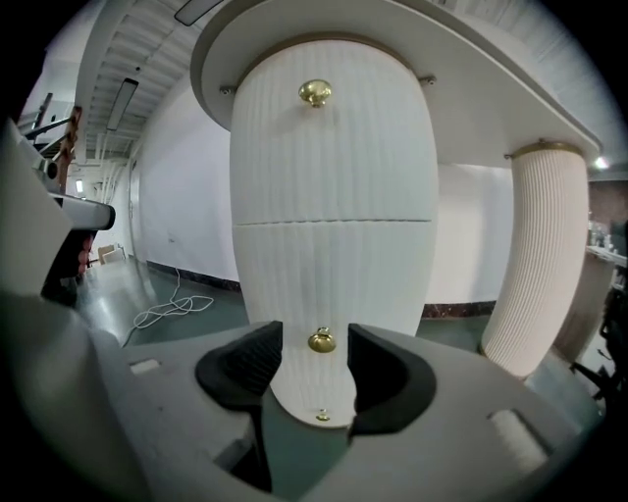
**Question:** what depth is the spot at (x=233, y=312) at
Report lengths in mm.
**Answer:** It's about 747 mm away.

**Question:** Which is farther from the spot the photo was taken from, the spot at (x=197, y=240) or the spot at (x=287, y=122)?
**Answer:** The spot at (x=197, y=240) is deeper.

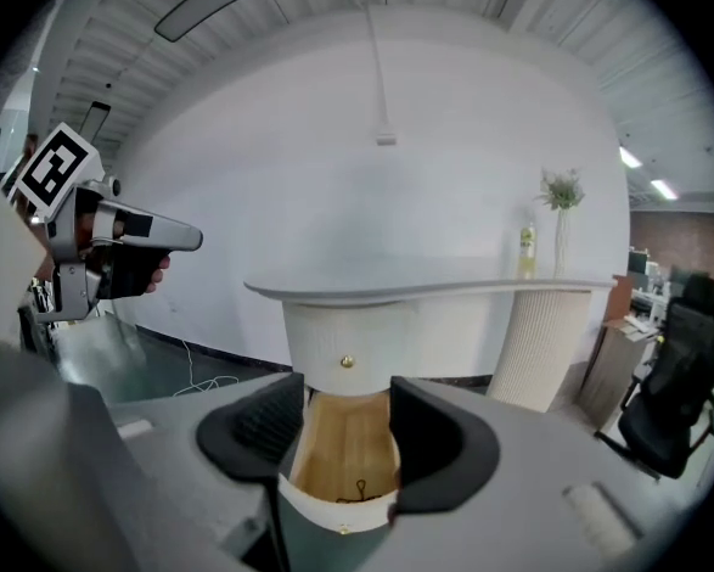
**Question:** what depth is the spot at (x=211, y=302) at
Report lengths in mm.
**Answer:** It's about 1075 mm away.

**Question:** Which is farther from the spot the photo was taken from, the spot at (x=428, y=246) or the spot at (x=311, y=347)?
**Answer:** The spot at (x=428, y=246) is deeper.

